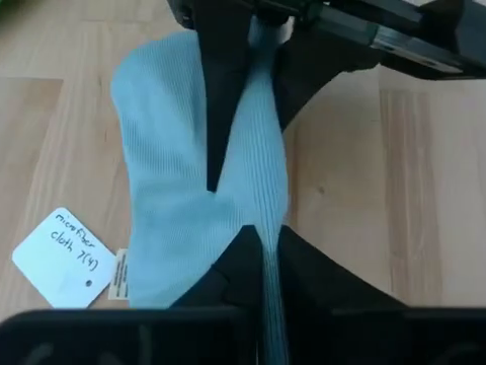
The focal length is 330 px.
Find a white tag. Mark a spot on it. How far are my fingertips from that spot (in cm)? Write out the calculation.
Where the fingertips would meet: pixel (266, 242), depth ≈ 11.0 cm
White tag: pixel (64, 260), depth ≈ 16.1 cm
Ahead = object depth - fingertip depth = 16.1 - 11.0 = 5.1 cm
Right of the fingertips ≈ -9.6 cm
Down from the fingertips ≈ 1.8 cm
Total distance = sqrt(ahead^2 + right^2 + down^2) = sqrt(5.1^2 + (-9.6)^2 + 1.8^2) = 11.0 cm
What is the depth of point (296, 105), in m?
0.13
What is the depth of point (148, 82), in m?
0.17
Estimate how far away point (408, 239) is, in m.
0.16
